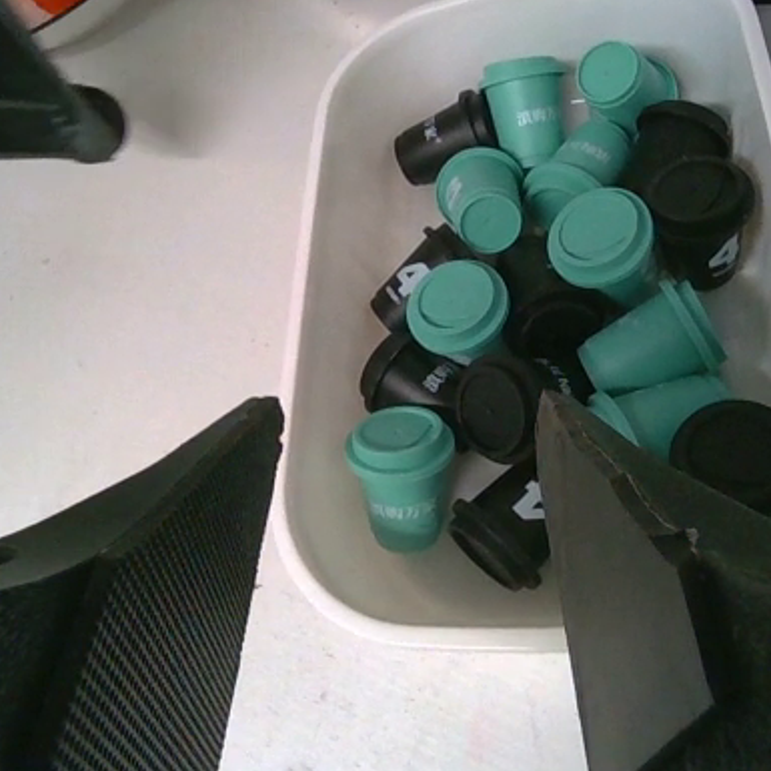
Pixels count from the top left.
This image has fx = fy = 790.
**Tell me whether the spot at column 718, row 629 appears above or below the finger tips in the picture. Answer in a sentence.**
In the picture, the spot at column 718, row 629 is below the finger tips.

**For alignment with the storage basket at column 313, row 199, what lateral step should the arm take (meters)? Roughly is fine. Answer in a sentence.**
It's 0.03 m to the left.

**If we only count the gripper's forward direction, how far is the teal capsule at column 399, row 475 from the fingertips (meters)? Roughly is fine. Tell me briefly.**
Estimated 0.04 m.

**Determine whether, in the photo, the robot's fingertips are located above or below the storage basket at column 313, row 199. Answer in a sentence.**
In the photo, the robot's fingertips are below the storage basket at column 313, row 199.

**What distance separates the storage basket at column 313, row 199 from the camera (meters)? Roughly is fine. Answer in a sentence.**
It's 0.28 m away.

